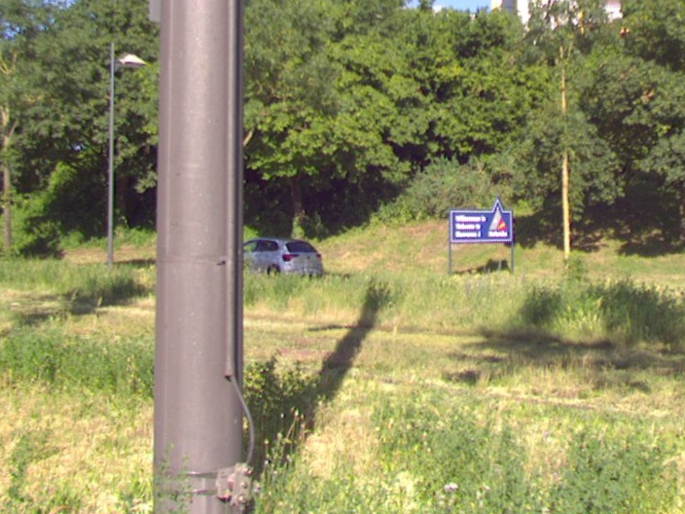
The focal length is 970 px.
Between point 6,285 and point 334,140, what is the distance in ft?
53.3

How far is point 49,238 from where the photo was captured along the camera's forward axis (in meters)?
52.6

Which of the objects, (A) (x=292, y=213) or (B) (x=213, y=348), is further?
(A) (x=292, y=213)

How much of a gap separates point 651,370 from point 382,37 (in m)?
39.6

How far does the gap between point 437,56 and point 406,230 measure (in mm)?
7271

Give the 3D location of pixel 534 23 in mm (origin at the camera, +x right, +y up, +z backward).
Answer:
(3190, 3744, -15749)

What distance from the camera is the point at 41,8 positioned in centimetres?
2960

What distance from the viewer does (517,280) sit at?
48.8 ft

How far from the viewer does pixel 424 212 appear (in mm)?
38315

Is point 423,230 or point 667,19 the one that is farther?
point 423,230

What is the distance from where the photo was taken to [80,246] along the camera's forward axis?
1964 inches

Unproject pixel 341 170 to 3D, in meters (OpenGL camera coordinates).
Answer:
(-0.03, 3.19, -36.77)

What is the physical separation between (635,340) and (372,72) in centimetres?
2813

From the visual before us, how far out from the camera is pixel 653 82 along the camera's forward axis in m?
27.2

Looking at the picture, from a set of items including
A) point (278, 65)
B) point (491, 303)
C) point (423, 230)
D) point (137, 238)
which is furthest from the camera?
point (137, 238)

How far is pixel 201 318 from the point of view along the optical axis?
1526 cm

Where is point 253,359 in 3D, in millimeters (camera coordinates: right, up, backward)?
(-915, -1037, -10336)

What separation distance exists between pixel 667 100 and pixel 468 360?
1982cm

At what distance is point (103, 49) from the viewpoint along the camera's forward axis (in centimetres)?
4337

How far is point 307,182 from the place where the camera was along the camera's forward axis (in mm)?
40277

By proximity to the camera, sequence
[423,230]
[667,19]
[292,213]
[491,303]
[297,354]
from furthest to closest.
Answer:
[292,213] > [423,230] > [667,19] > [491,303] > [297,354]

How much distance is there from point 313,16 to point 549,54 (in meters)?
6.86

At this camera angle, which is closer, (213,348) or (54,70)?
(213,348)
